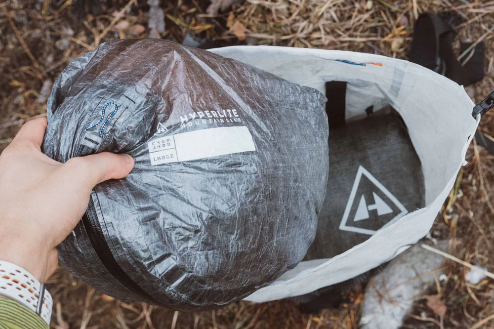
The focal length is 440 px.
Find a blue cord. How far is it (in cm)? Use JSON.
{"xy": [102, 117], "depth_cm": 41.1}
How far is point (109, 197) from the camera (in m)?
0.420
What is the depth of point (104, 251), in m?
0.423
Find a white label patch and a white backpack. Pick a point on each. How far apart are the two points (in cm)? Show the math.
White label patch: at (200, 144), depth ~ 43.9 cm
White backpack: at (426, 133), depth ~ 61.8 cm
Difference in the image plane ~ 29.9 cm
Depth difference = 61.8 - 43.9 = 17.9 cm
Total distance = sqrt(difference in the image plane**2 + depth difference**2) = sqrt(29.9**2 + 17.9**2) = 34.8 cm
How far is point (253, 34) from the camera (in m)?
0.801
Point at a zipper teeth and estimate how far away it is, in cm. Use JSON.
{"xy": [109, 256], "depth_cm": 42.4}
